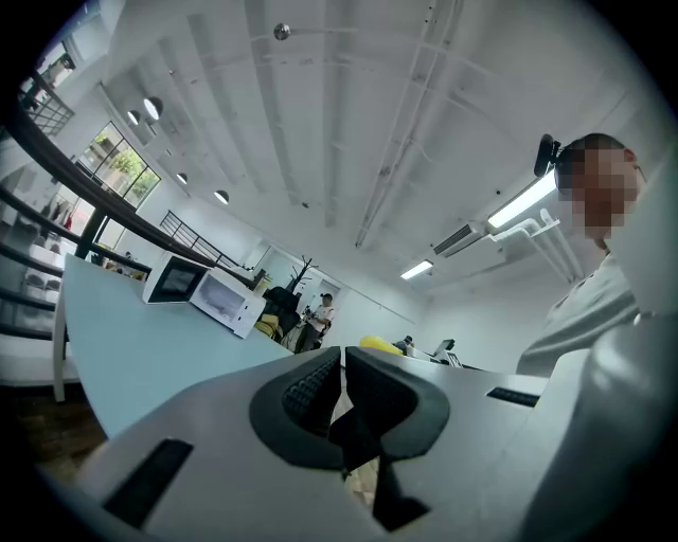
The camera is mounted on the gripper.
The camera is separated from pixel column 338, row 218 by 4588mm.
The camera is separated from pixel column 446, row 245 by 2125mm.
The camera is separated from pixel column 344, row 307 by 4564mm.
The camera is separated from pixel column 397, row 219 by 3195mm.
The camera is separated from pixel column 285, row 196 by 5010mm.
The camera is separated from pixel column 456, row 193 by 1935mm.
